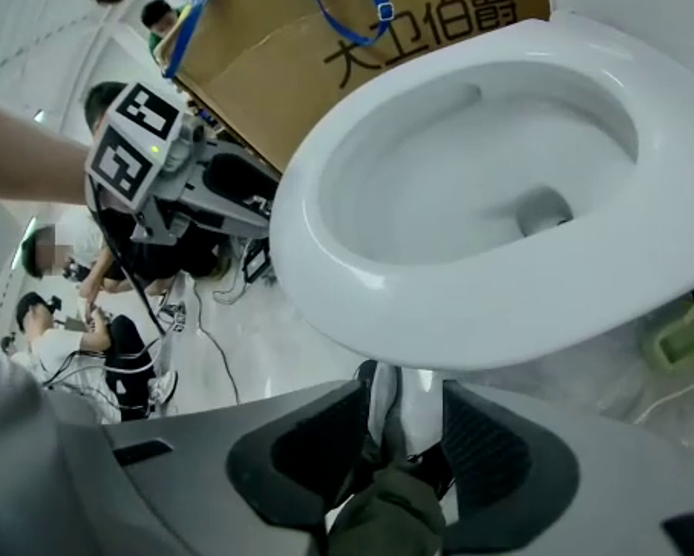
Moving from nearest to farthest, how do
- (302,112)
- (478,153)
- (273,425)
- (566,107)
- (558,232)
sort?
(273,425)
(558,232)
(566,107)
(478,153)
(302,112)

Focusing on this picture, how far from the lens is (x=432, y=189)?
1.055 feet

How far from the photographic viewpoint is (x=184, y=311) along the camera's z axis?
53.95 inches

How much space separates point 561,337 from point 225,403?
1145 millimetres

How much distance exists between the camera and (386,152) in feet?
0.958

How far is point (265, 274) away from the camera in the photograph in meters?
0.917

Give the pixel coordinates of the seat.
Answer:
[517, 296]

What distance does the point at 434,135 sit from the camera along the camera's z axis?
0.286 m

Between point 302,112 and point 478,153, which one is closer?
point 478,153

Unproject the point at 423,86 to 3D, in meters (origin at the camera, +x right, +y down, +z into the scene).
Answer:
(0.083, -0.234, 0.221)

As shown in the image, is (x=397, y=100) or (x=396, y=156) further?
(x=396, y=156)

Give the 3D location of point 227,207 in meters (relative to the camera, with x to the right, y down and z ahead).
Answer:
(-0.117, -0.066, 0.216)

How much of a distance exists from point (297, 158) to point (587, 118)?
36.3cm

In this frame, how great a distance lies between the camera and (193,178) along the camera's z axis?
0.668 feet

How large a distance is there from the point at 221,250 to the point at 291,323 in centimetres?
58.1

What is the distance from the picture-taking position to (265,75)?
33.4 cm

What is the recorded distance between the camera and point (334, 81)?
13.80 inches

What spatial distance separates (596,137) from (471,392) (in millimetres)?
339
